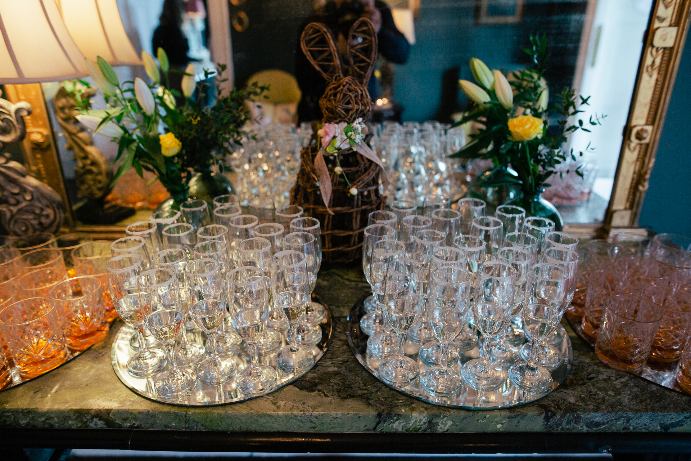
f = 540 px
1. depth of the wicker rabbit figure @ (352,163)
Approx. 99.5 cm.
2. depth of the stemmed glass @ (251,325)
Approx. 73.1 cm.
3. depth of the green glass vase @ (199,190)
Approx. 108.7 cm.
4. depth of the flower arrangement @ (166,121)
Approx. 101.6 cm.
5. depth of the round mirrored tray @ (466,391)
Approx. 74.1 cm.
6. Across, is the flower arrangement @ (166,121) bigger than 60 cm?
No.
